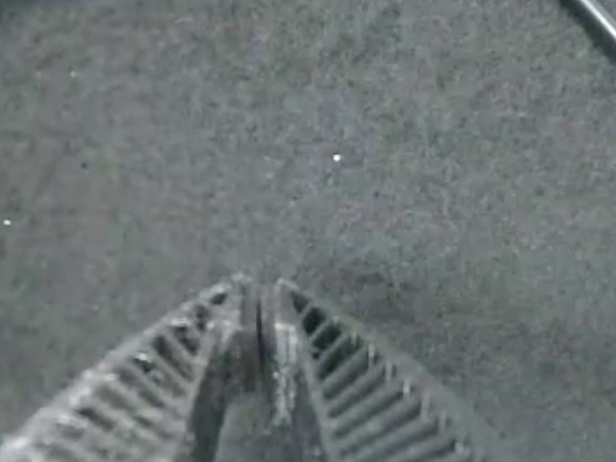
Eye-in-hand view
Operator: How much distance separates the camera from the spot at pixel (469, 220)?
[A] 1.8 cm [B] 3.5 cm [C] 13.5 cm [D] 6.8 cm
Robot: C
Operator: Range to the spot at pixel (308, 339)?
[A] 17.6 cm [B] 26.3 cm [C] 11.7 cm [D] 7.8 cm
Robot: C
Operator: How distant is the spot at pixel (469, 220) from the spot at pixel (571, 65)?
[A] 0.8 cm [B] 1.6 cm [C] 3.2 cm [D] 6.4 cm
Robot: C
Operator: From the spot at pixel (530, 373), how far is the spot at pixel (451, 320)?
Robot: 1.6 cm
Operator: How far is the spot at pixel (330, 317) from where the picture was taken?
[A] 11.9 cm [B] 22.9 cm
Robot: A
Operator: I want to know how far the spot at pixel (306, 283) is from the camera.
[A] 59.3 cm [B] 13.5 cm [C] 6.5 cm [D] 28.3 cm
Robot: B
